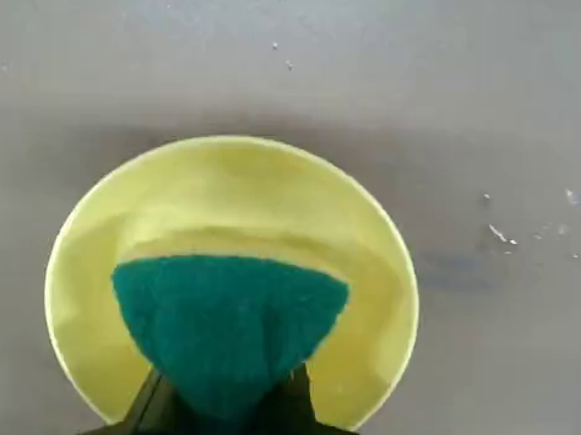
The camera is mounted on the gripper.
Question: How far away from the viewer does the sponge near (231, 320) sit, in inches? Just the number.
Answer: 4.7

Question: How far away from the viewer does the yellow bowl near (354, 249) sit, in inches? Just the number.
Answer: 6.2

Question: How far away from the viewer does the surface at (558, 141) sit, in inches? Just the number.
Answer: 7.2

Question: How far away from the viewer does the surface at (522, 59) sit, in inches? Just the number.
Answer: 6.8

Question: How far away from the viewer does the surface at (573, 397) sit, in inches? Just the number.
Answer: 8.7

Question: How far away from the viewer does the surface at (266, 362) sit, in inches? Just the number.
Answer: 4.7

